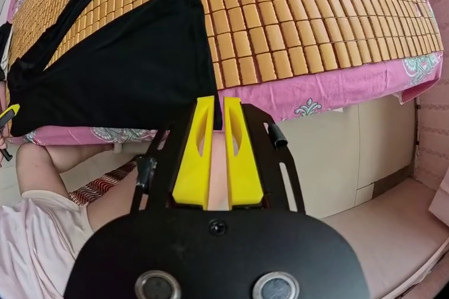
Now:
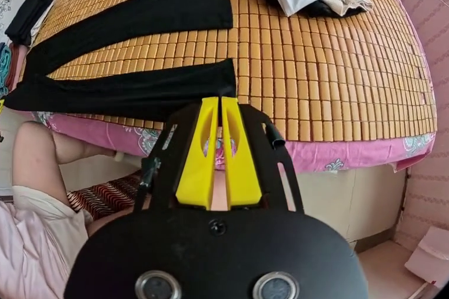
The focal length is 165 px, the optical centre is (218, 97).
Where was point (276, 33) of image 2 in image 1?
out of view
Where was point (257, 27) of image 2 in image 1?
out of view
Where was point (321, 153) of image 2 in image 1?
[280, 95]
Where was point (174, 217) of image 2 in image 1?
on the gripper
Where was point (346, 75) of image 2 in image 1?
out of view
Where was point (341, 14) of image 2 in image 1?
out of view
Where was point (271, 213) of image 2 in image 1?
on the gripper
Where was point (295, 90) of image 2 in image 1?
[226, 23]
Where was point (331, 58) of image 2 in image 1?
out of view
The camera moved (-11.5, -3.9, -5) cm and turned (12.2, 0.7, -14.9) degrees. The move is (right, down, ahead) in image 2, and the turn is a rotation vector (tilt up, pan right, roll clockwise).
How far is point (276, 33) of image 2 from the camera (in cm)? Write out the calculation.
In image 1: out of view, so can't triangulate
Depth ≈ 32.4 cm
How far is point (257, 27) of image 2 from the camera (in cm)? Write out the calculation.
In image 1: out of view, so can't triangulate
Depth ≈ 33.3 cm
